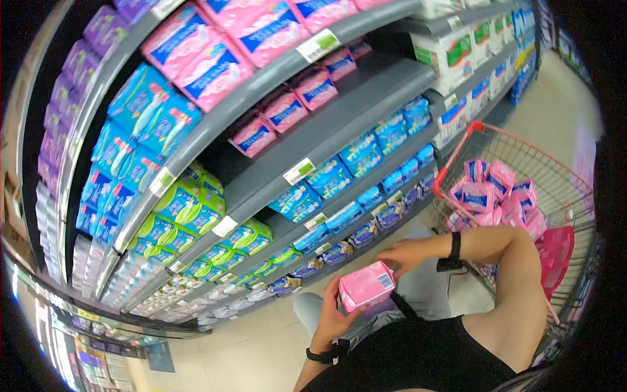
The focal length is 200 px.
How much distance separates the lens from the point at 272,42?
0.962ft

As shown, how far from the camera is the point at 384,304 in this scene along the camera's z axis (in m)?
0.525

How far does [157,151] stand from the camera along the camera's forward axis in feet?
1.108

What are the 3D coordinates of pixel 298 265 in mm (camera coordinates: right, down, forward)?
(-23, 404, 976)

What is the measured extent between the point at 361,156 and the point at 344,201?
0.207m

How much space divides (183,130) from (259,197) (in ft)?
0.905

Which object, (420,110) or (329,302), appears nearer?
(329,302)

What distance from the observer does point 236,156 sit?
2.094 feet

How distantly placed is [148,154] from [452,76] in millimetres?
916

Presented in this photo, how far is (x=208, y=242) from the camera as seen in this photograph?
0.599 meters

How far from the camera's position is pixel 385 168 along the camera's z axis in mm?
720

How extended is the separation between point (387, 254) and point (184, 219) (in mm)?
551

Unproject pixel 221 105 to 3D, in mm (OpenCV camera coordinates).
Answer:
(-159, -161, 348)

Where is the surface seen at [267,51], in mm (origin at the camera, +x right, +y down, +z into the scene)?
(-66, -252, 307)

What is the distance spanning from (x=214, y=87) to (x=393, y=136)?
0.570 m

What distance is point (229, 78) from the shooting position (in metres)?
0.313

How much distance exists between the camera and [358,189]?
2.425 ft

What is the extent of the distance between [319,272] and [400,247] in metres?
0.727

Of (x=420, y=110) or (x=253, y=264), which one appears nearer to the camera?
(x=420, y=110)

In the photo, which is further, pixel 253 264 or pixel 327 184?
pixel 253 264

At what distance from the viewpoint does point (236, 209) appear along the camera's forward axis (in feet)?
1.790
